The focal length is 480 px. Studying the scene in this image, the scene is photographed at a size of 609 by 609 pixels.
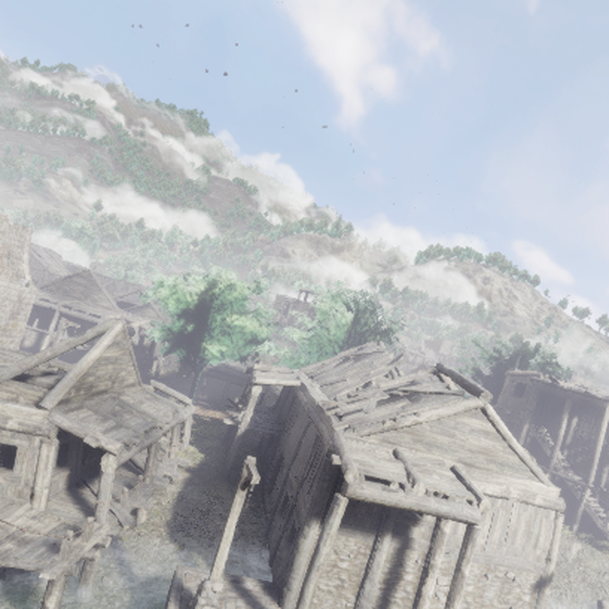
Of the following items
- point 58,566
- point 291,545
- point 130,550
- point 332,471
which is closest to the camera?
point 58,566

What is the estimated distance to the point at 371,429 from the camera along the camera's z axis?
51.7ft

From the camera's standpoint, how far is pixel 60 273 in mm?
70560

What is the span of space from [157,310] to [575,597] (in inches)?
1810

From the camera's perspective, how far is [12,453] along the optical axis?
18019mm

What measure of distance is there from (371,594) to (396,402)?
6.53m

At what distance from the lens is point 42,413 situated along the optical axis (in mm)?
15712

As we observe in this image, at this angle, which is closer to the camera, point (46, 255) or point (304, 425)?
point (304, 425)

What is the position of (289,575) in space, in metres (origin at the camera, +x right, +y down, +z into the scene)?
(-0.46, 8.88, 14.86)

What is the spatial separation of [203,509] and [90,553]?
27.6ft

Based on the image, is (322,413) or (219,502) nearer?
(322,413)

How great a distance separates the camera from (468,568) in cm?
1372

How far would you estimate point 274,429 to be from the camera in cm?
2535

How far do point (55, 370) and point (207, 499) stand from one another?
957 centimetres

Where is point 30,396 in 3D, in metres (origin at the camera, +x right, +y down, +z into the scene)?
(-10.07, 3.54, 18.20)

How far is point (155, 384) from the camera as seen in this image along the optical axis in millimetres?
26520

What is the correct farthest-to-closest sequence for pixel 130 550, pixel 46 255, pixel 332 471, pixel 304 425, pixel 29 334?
1. pixel 46 255
2. pixel 29 334
3. pixel 304 425
4. pixel 130 550
5. pixel 332 471

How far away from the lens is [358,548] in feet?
50.6

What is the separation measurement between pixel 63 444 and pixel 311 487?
892cm

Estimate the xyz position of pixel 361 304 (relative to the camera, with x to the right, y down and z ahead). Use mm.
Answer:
(4567, 204, 37362)

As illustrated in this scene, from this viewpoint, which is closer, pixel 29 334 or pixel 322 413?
pixel 322 413

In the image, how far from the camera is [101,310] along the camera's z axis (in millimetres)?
44804

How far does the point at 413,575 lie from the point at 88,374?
13891mm
